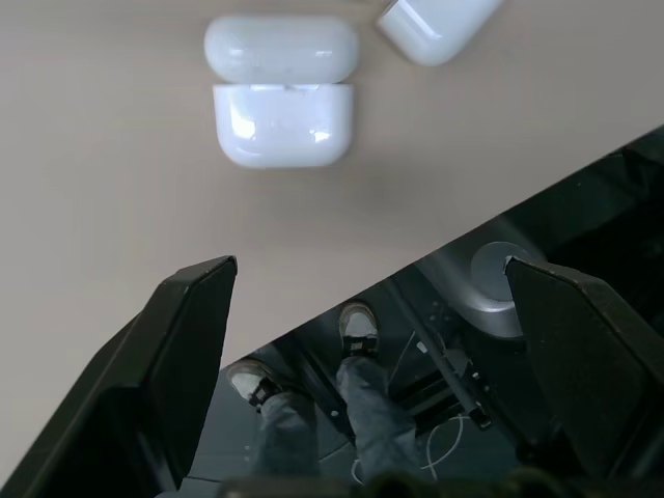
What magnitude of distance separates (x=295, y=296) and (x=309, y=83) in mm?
86

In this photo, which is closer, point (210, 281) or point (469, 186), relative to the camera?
point (210, 281)

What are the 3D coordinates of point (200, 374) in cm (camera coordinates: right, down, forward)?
(-2.5, 2.3, 7.7)

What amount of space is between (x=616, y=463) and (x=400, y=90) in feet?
0.424

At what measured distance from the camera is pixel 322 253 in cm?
16.9

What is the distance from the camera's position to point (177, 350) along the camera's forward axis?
0.220 feet

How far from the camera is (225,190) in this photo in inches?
6.04

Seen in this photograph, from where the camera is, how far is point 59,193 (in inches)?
5.75

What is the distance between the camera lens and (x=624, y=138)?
0.559 ft

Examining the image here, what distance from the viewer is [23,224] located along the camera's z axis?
0.148 m

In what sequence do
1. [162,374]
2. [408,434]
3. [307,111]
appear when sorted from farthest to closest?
[408,434]
[307,111]
[162,374]

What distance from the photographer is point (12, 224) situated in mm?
148

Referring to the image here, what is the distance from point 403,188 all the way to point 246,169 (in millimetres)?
62

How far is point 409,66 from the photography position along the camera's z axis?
0.149m

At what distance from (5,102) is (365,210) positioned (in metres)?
0.131

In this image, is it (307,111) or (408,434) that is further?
(408,434)

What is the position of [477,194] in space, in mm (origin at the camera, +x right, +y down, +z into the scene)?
(60, -24, 171)

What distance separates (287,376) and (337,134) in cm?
84.7

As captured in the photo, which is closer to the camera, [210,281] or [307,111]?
[210,281]

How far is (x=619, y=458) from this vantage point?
0.212 feet

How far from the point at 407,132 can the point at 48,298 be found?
0.509ft

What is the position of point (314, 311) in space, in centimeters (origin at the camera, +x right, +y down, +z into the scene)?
(-0.8, 2.7, 17.8)

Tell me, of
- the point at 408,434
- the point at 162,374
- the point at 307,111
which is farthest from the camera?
the point at 408,434
